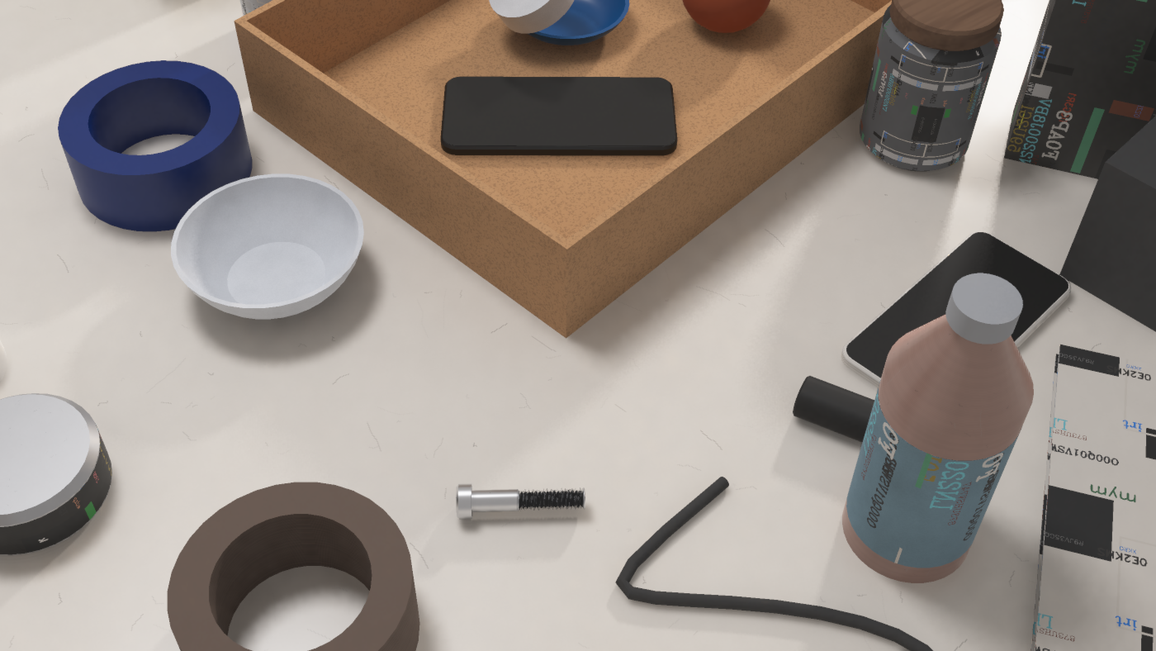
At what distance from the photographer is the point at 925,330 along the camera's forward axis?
2.019 ft

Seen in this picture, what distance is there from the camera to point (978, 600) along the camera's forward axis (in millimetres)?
690

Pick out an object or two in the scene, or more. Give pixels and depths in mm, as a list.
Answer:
- jar (930, 80): 843 mm
- bottle (940, 435): 606 mm

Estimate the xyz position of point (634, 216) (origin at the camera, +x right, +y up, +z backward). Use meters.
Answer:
(0.033, 0.063, -0.785)

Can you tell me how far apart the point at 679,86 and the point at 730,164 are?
13.5cm

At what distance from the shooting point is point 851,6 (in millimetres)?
1024

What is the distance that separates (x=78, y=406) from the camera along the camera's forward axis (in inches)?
28.50

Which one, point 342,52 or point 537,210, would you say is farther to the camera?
point 342,52

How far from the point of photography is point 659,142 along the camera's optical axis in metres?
0.904

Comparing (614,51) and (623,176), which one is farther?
(614,51)

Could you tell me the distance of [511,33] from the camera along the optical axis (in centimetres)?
99.5

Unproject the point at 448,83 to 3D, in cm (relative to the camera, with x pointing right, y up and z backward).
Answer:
(-9.0, 16.8, -94.2)

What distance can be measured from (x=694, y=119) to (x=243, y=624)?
46.1 centimetres

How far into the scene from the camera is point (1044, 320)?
2.676 feet

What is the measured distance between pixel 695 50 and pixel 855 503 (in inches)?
16.42

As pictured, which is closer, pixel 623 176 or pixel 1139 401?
pixel 1139 401

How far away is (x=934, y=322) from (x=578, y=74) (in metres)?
0.425

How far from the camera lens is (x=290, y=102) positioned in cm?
88.9
